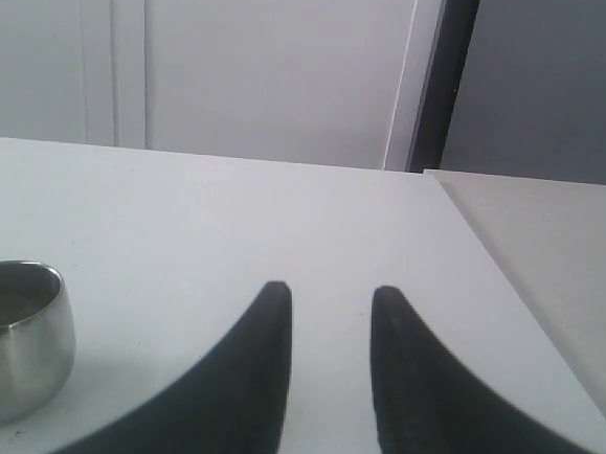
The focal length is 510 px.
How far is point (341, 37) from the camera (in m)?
0.877
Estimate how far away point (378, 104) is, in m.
0.931
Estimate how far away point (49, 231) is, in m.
0.528
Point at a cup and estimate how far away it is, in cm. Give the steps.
Pixel: (31, 343)
Endpoints: (38, 263), (38, 407)
Apparent size = 407 - 263 = 144 px
Actual size ~ 9.1 cm
Distance = focal length * actual size / apparent size = 510 * 9.1 / 144 = 32.2 cm
